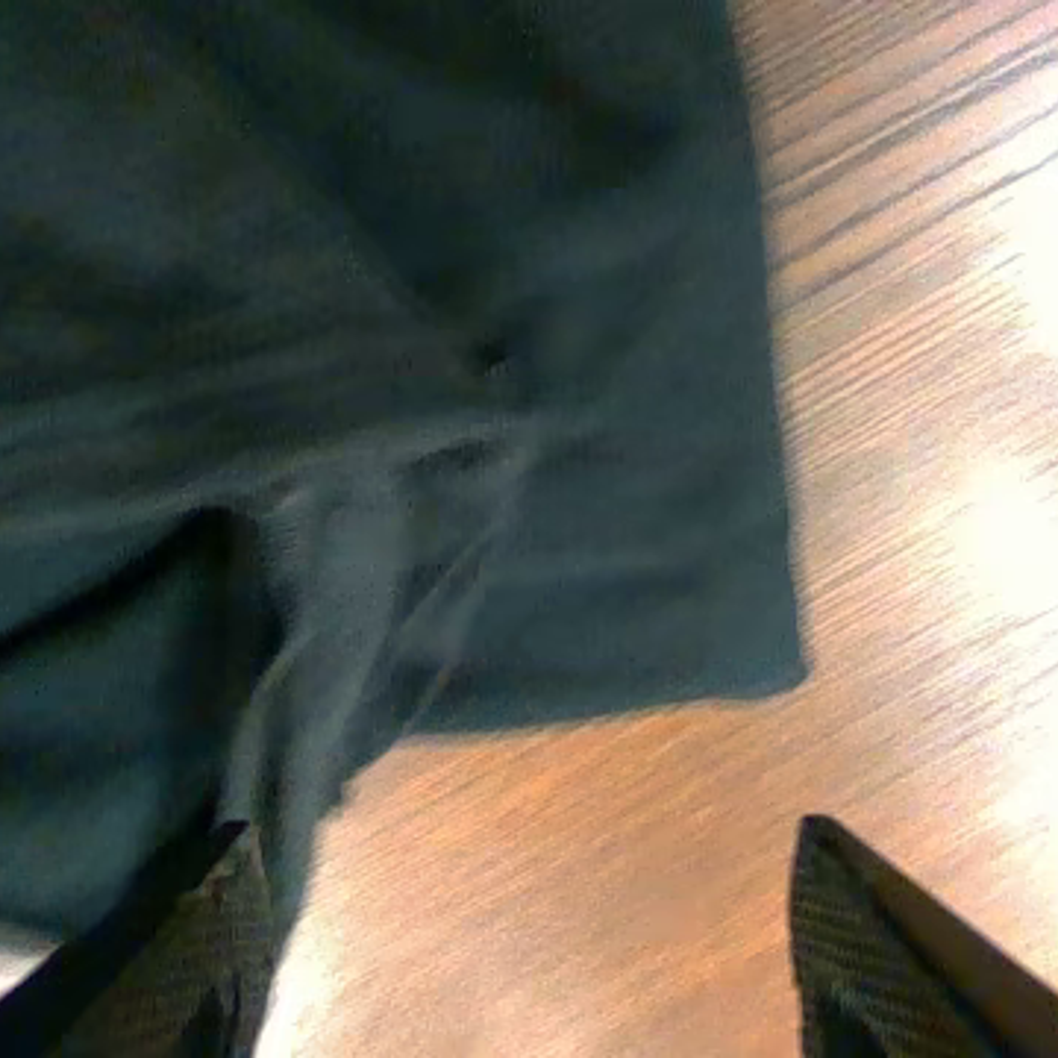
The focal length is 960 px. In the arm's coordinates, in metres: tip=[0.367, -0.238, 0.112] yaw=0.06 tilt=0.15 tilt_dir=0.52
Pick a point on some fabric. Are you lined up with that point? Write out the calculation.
Fabric: at (189, 427)
Going straight down, the gripper lands at: (464, 497)
Offset right in the picture ≈ -0.049 m
Offset up in the picture ≈ 0.018 m
Picture right, in the arm's axes = (cos(yaw), sin(yaw)) = (cos(0.06), sin(0.06)) = (0.998, 0.060)
Picture up, in the arm's axes = (-sin(yaw), cos(yaw)) = (-0.060, 0.998)
Move = offset right × picture right + offset up × picture up = -0.049 × (0.998, 0.060) + 0.018 × (-0.060, 0.998) = (-0.050, 0.015) m
Goal = tip + move = (0.367, -0.238) + (-0.050, 0.015) = (0.317, -0.223) m
Length of the move = √((-0.050)² + 0.015²) = 0.052 m
Lined up (within 0.02 m)? 0.052 ≥ 0.02, so no
